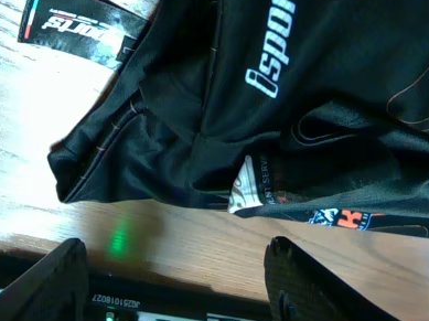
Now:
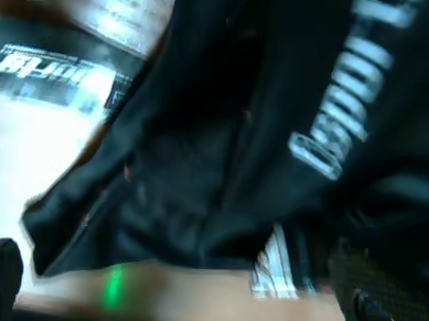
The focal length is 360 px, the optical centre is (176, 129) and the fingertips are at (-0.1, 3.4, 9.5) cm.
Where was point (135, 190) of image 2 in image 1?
[137, 124]
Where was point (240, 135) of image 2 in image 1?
[209, 68]
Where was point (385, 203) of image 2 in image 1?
[318, 124]
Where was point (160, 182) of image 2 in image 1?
[157, 115]
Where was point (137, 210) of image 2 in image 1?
[139, 146]
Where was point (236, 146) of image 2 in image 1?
[207, 77]
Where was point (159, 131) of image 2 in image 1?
[155, 73]
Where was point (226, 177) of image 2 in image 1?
[202, 103]
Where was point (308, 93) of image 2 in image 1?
[253, 35]
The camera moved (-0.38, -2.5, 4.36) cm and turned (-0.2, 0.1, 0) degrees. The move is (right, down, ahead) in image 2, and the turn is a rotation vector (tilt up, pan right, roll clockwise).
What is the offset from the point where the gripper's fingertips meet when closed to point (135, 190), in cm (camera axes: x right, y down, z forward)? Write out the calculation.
In image 1: (137, 124)
Lens distortion: small
Corrected for the turn = (137, 124) rotated by (0.2, -0.1, 0) degrees = (136, 123)
Parallax in y = 123 - 190 = -67 px
Pixels from centre = 123 - 129 = -6 px
Depth = (focal length * move down - pixels from centre * move ahead) / parallax = (360 * (-2.5) - (-6) * 4.36) / (-67) = (-900 - (-26.16)) / (-67) = -873.84 / (-67) = 13.0 cm
Right of the camera = (x - centre x) * depth / focal length = (135 - 176) * 13.0 / 360 = -1.5 cm
Down from the camera = (y - centre y) * depth / focal length = (190 - 129) * 13.0 / 360 = 2.2 cm
Offset = (right, down, depth) - fingertips = (-1.5, 2.2, 13.0) - (-0.1, 3.4, 9.5) = (-1.4, -1.2, 3.5) cm
Between the fingers? no
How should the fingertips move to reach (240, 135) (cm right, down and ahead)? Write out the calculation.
In image 1: (209, 68)
Lens distortion: small
Corrected for the turn = (209, 68) rotated by (0.2, -0.1, 0) degrees = (208, 67)
Parallax in y = 67 - 135 = -68 px
Pixels from centre = 67 - 129 = -62 px
Depth = (focal length * move down - pixels from centre * move ahead) / parallax = (360 * (-2.5) - (-62) * 4.36) / (-68) = (-900 - (-270.32)) / (-68) = -629.68 / (-68) = 9.3 cm
Right of the camera = (x - centre x) * depth / focal length = (240 - 176) * 9.3 / 360 = 1.7 cm
Down from the camera = (y - centre y) * depth / focal length = (135 - 129) * 9.3 / 360 = 0.2 cm
Offset = (right, down, depth) - fingertips = (1.7, 0.2, 9.3) - (-0.1, 3.4, 9.5) = (1.8, -3.2, -0.2) cm
Between the fingers? no
